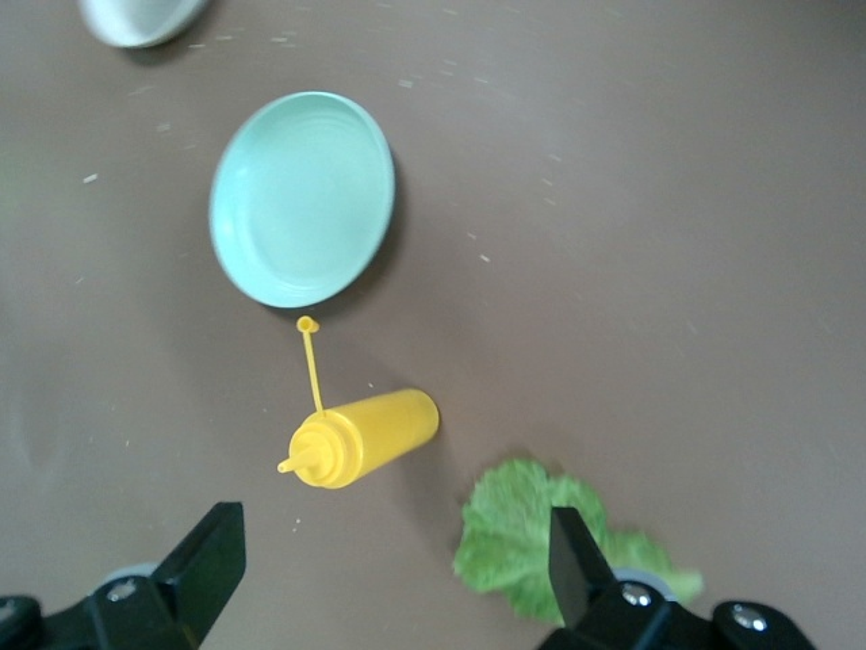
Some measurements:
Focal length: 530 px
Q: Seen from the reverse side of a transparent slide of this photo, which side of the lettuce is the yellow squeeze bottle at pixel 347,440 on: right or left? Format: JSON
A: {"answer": "right"}
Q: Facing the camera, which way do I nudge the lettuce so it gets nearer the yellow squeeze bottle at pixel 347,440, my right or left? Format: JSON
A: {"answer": "right"}
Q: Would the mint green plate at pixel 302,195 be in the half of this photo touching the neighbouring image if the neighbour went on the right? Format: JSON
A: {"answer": "no"}
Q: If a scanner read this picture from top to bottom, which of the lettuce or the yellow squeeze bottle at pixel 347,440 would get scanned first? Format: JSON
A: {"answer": "the yellow squeeze bottle"}
